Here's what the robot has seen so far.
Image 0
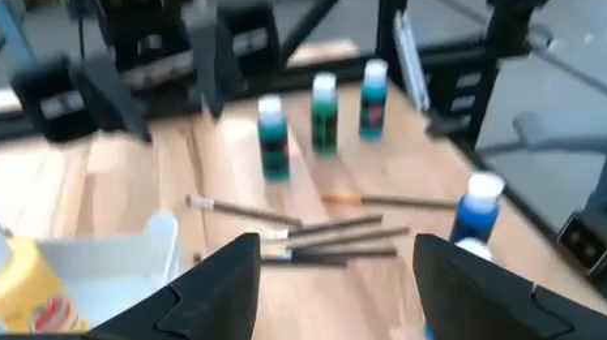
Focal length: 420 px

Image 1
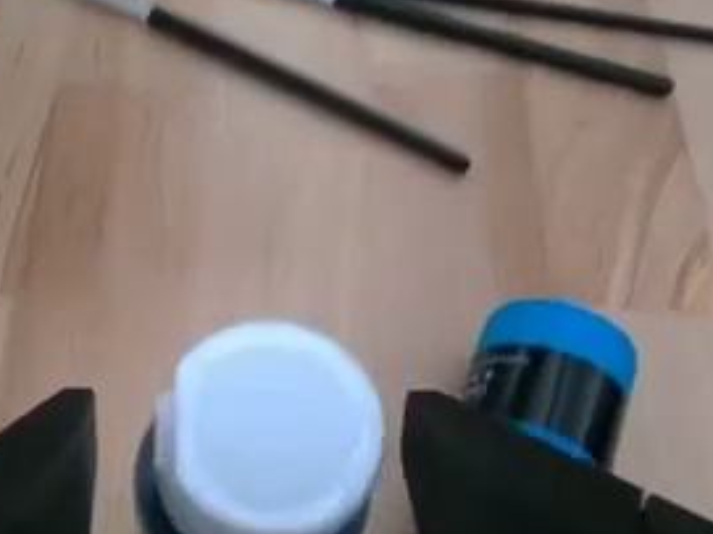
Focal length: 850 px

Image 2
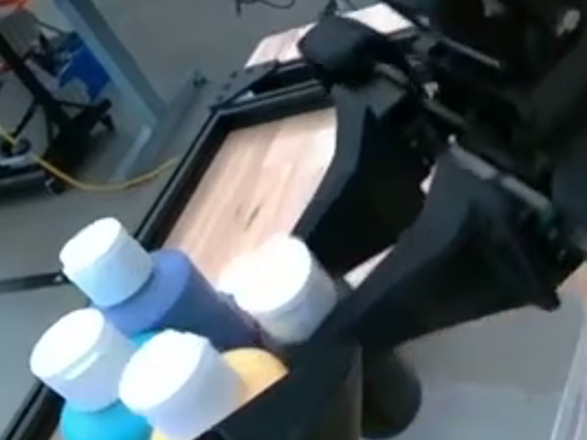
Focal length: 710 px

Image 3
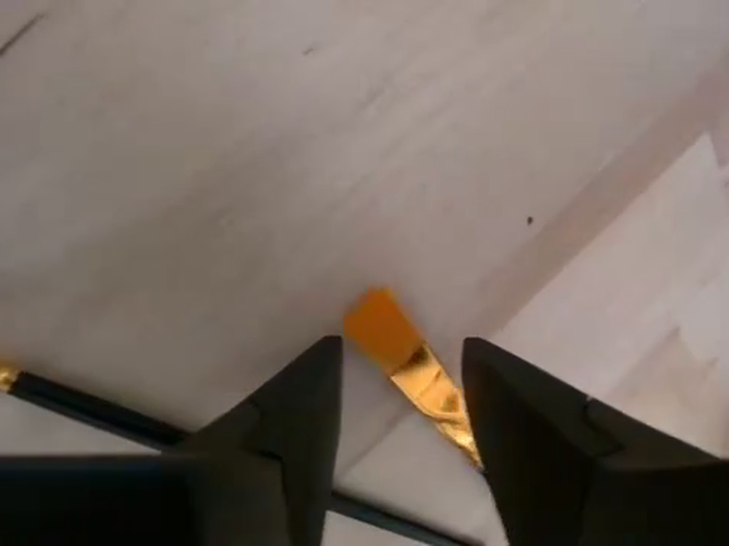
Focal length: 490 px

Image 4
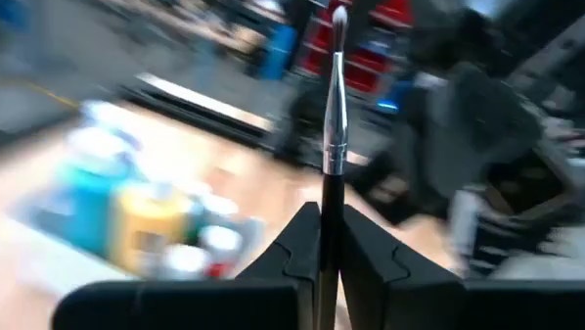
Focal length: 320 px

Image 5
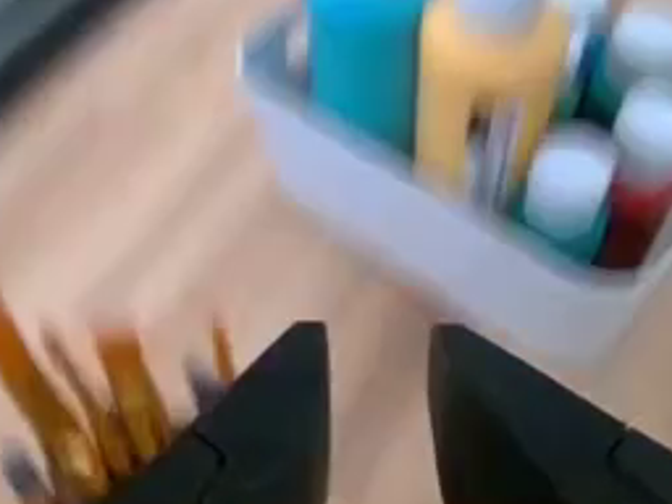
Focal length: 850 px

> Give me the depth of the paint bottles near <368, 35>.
around 29.4 cm
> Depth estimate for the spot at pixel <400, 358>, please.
around 36.7 cm
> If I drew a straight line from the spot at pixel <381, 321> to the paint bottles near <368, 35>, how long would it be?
around 13.5 cm
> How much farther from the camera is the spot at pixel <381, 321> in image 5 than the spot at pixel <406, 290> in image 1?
14.9 cm
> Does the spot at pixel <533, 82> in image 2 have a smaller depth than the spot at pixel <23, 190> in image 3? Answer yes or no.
no
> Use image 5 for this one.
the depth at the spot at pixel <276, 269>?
around 39.5 cm
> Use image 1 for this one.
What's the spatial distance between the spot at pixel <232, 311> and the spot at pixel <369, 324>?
around 3.5 cm
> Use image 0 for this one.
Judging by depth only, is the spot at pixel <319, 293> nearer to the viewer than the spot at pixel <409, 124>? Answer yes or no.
yes
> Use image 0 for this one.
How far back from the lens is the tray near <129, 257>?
around 38.5 cm
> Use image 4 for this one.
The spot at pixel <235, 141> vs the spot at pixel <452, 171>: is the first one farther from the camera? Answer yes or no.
yes
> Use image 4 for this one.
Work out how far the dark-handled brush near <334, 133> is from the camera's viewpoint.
around 9.1 cm
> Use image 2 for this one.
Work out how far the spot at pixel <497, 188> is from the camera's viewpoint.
around 19.1 cm
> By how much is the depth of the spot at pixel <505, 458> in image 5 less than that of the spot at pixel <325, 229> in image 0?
37.1 cm
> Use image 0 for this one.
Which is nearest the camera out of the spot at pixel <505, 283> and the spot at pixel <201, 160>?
the spot at pixel <505, 283>
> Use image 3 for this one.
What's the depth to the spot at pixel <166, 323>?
around 9.3 cm
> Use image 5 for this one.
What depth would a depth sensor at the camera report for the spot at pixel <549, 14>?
around 27.6 cm
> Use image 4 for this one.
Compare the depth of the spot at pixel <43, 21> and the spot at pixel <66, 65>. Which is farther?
the spot at pixel <43, 21>
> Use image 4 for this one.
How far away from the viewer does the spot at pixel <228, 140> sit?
around 67.0 cm
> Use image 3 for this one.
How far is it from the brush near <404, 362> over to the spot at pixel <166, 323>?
around 5.3 cm
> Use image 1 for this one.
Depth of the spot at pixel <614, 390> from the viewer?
around 18.9 cm
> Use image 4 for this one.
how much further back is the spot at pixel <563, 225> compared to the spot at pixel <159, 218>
around 44.1 cm
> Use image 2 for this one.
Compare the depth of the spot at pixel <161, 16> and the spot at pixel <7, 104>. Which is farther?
the spot at pixel <161, 16>
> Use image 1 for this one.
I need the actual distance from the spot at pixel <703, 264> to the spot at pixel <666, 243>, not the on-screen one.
around 1.1 cm
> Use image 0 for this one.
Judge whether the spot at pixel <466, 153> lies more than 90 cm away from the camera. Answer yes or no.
no
